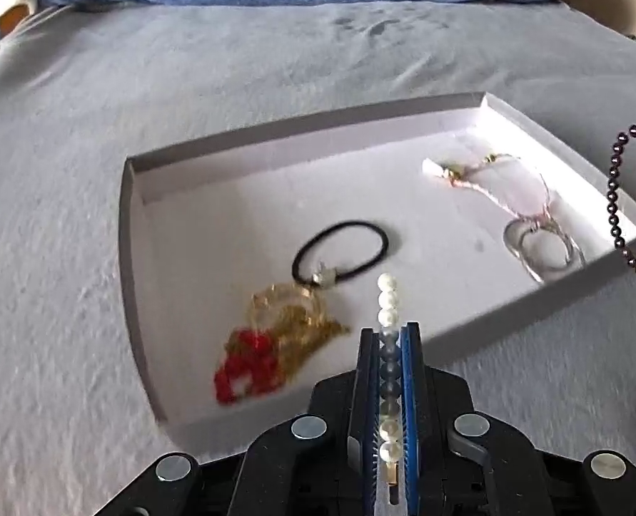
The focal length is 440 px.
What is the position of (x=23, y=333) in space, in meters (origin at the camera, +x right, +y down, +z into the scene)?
(-0.170, 0.044, 0.207)

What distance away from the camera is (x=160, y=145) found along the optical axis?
346 mm

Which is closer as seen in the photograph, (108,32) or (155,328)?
(155,328)

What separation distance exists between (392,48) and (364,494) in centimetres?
55.2

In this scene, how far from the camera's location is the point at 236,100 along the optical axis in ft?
1.31

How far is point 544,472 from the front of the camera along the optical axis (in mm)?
60

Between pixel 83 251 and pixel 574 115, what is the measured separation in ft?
1.57

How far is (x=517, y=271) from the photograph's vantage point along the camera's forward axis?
237 mm

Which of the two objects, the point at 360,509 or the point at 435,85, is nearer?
the point at 360,509

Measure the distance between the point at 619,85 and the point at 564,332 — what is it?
0.51m

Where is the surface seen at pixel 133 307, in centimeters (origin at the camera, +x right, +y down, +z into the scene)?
(-8.5, 2.3, 18.8)

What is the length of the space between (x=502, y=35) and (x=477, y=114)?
15.70 inches

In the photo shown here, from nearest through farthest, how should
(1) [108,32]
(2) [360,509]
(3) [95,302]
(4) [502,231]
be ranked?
1. (2) [360,509]
2. (3) [95,302]
3. (4) [502,231]
4. (1) [108,32]

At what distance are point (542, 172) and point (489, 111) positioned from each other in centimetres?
7.4

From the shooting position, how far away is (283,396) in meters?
0.15

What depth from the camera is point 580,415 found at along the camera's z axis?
170mm

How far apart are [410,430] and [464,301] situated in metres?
0.16

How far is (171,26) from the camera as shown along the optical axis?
0.62 m

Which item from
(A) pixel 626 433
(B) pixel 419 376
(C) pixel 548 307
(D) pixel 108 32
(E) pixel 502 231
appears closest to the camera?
(B) pixel 419 376

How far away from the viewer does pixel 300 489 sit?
69mm

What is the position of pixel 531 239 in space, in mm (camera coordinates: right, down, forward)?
(134, -11, 255)

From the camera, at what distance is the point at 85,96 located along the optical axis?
42.5cm

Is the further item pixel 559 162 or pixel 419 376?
pixel 559 162
